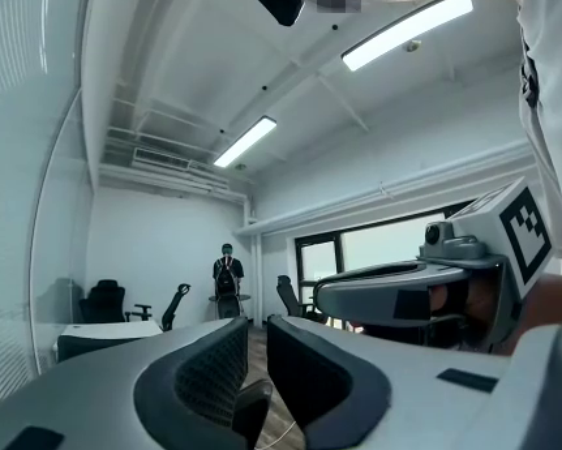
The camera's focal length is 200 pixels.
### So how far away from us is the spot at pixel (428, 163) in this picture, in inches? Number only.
92.9

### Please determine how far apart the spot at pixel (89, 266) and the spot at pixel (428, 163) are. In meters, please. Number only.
5.272

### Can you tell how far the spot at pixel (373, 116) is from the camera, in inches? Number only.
113.4

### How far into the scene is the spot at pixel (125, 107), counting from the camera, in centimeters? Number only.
222.3

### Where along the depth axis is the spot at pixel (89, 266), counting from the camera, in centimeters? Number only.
224.6

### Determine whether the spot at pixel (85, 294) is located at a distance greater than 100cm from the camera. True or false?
true

